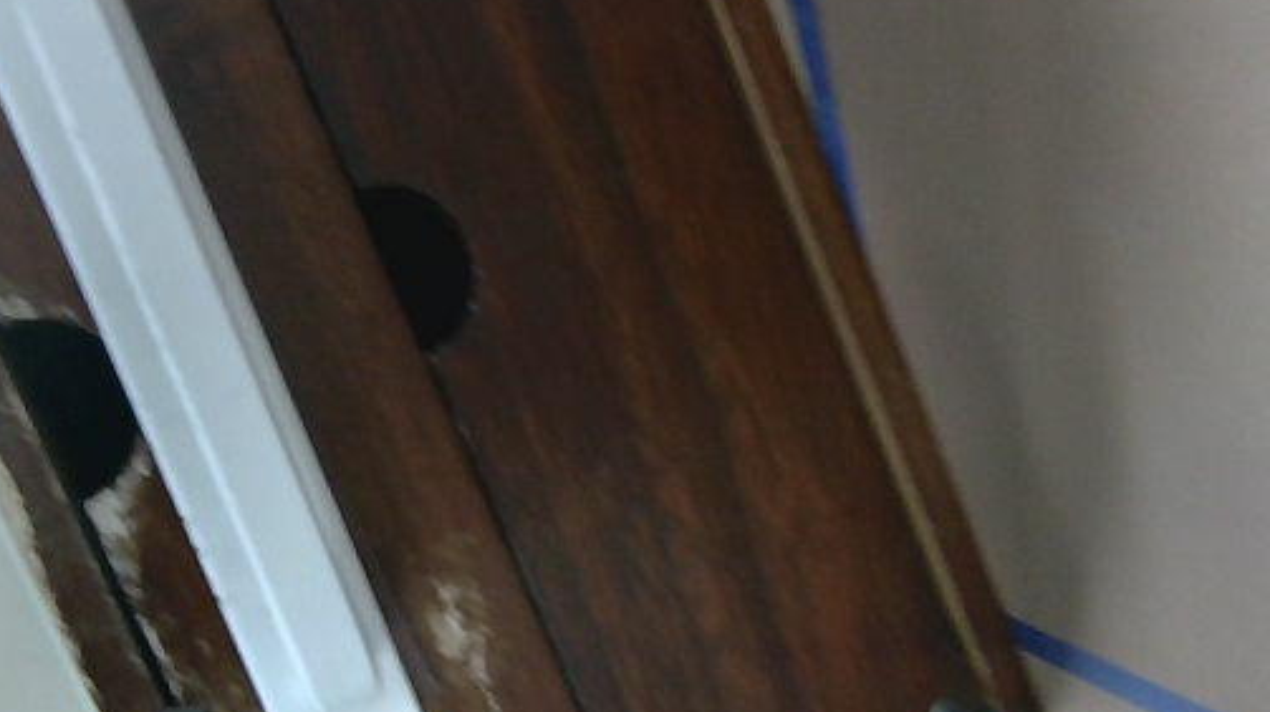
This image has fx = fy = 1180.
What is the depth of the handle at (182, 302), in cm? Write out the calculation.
True size ≈ 2.6 cm
Opposite edges: (105, 335), (238, 279)
Size in the image = √((238 − 105)² + (335 − 279)²) = 144 px
Depth = focal length × true size / size in the image = 1180 × 2.6 / 144 = 21.3 cm
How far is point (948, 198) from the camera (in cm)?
26.1
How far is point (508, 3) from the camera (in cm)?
26.5
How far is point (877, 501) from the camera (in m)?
0.29
